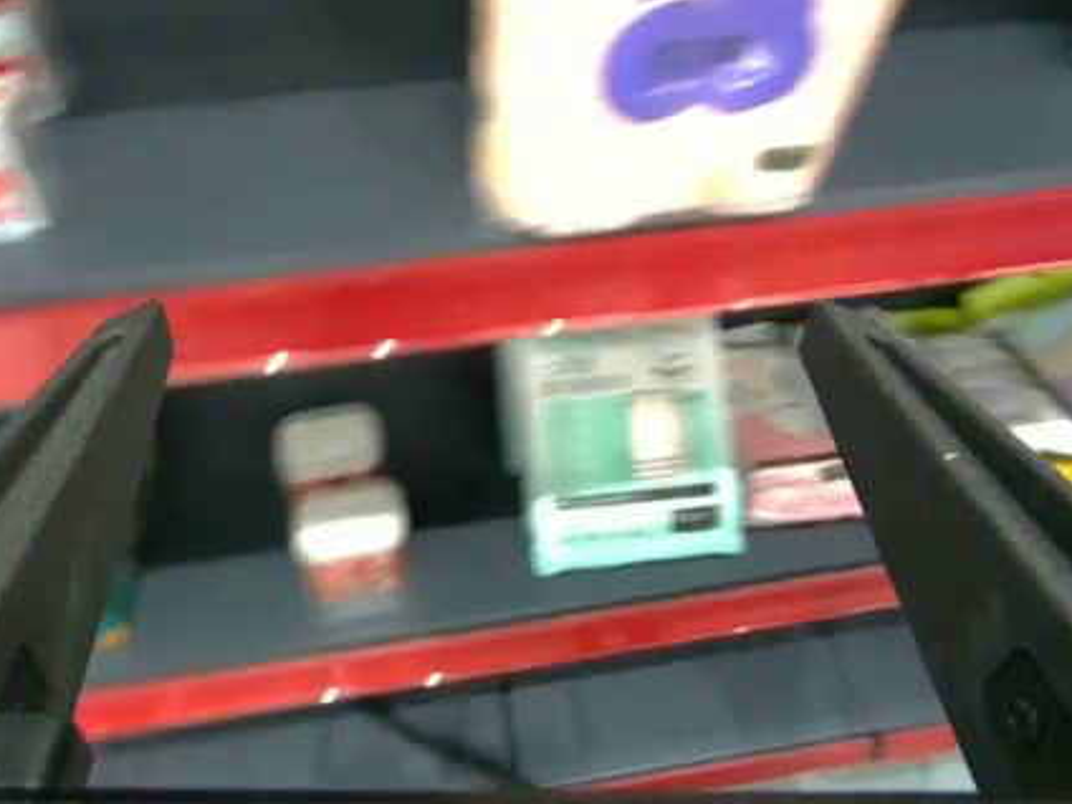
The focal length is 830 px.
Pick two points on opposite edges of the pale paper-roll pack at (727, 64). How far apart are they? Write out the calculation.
Physical size: about 14.9 cm
Edge pixels: (474, 64), (871, 64)
Size in the image = 871 - 474 = 397 px
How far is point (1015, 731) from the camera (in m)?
0.083
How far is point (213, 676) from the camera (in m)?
0.603
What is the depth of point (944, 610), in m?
0.095
